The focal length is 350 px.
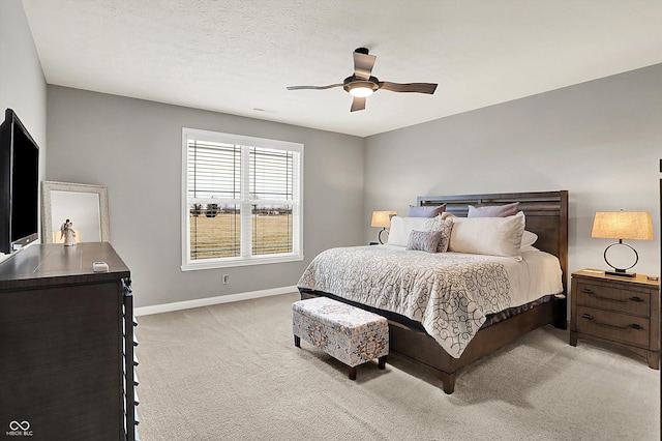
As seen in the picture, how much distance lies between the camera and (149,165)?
4.34 metres

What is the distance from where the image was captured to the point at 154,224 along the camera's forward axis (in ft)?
14.4

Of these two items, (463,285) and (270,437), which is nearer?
(270,437)

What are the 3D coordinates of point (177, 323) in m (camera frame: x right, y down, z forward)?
(-1.73, 1.16, 3.97)

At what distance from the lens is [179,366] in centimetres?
290

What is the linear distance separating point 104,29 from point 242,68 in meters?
1.10

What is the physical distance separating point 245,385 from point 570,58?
12.6 feet

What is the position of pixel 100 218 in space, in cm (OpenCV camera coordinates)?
(-259, -2, 397)

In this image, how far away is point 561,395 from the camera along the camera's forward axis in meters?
2.44

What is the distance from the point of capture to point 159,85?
3793 mm

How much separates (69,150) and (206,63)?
76.4 inches

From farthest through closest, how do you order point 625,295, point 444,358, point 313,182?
point 313,182 > point 625,295 > point 444,358

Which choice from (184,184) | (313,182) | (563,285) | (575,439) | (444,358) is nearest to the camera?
(575,439)

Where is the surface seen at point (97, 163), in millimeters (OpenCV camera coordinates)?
(-2654, -653, 4016)

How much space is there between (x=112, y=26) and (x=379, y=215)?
4.05 metres

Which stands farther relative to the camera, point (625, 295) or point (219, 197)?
point (219, 197)

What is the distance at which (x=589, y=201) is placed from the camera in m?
3.70

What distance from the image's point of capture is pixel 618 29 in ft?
8.57

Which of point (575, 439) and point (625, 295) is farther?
point (625, 295)

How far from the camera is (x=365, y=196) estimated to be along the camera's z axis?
255 inches

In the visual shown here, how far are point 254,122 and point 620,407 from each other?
491 cm

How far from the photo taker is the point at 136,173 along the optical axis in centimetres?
425

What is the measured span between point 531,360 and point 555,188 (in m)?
2.00
